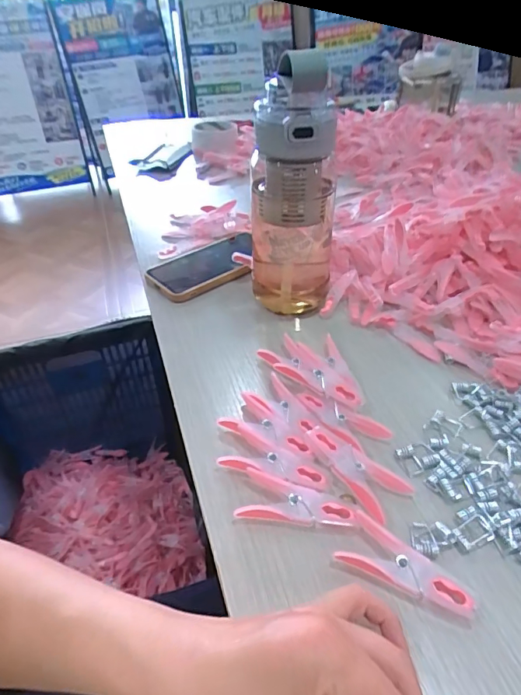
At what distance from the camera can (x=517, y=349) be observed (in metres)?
0.402

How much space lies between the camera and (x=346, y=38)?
115.6 centimetres

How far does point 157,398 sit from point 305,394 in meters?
0.851

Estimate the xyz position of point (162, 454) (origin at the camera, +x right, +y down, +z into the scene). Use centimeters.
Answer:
(-24.5, 26.6, 114.9)

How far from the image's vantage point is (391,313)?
46.0cm

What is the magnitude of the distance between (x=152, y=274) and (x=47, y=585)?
36.9 cm

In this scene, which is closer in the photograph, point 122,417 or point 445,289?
point 445,289

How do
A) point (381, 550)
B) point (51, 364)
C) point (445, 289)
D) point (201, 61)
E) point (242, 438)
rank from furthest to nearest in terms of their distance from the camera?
point (201, 61) > point (51, 364) > point (445, 289) > point (242, 438) > point (381, 550)

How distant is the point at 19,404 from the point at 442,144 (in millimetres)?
1028

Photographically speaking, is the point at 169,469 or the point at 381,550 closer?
the point at 381,550

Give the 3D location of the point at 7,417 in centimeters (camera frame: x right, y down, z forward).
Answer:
(-59.4, 16.3, 108.4)

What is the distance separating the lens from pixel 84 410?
1.145 m

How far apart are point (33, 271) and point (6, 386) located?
1.050 metres

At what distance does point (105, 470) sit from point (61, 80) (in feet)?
7.432

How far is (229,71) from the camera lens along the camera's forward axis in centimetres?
188.2

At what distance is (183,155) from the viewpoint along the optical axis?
2.953ft

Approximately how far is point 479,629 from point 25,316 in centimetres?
185.8

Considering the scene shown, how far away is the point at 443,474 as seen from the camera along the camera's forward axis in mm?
323

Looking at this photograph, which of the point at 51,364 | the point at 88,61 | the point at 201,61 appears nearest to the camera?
the point at 51,364

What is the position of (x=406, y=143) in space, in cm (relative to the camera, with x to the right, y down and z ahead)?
(23.5, -32.9, 74.5)

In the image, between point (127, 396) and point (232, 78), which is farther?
point (232, 78)

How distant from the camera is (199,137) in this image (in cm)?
86.4

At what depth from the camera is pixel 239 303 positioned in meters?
0.512
